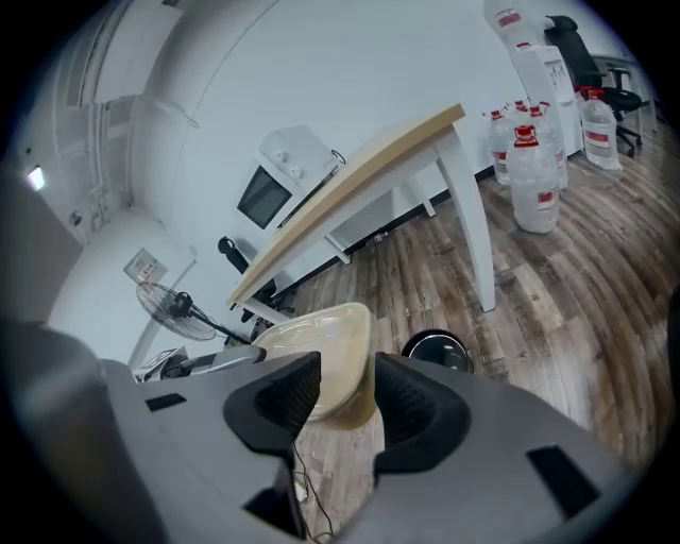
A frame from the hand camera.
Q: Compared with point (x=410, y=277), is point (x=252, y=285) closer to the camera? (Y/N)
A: Y
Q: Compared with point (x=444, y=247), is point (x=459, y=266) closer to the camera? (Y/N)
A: Y
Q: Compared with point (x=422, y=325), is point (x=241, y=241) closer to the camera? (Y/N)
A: N
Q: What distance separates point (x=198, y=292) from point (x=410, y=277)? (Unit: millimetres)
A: 3116
